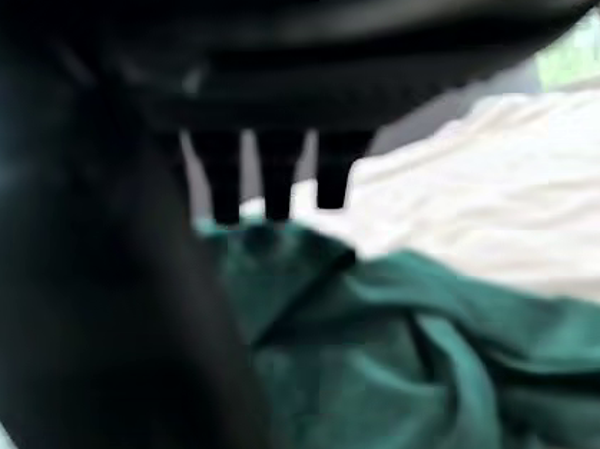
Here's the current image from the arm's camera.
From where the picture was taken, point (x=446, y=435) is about 10.8 centimeters away.
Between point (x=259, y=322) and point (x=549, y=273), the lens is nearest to point (x=259, y=322).
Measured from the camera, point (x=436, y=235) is 41.1 centimeters away.
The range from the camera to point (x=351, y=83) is 6.3 centimeters.
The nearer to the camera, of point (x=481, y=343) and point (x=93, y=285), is point (x=93, y=285).
